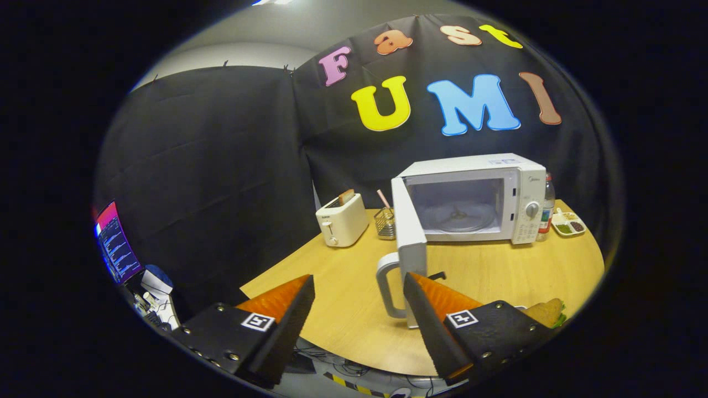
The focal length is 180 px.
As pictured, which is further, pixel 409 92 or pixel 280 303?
pixel 409 92

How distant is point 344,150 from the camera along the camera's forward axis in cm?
95.8

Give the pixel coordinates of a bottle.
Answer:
[547,207]

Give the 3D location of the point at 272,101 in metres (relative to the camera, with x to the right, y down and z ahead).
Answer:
(-0.536, -0.744, 0.846)

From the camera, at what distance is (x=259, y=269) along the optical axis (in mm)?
809

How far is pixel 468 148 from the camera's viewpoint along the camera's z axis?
2.007 ft

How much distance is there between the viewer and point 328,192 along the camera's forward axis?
113.1 cm

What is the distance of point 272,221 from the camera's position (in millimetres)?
900

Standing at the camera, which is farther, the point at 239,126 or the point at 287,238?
the point at 287,238

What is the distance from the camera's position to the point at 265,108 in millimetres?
820

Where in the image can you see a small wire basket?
(385,222)

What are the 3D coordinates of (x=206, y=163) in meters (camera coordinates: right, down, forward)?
(-0.715, -0.228, 0.601)

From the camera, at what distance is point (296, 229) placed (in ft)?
3.342

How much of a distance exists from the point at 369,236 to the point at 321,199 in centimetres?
62.5

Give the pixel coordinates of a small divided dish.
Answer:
(568, 224)

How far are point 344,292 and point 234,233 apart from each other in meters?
0.652

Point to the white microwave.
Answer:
(481,196)

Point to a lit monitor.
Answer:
(115, 243)

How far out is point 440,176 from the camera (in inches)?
16.01

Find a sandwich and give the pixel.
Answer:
(547,313)

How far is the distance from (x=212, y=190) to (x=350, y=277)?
2.447 ft

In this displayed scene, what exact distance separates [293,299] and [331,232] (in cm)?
54.1
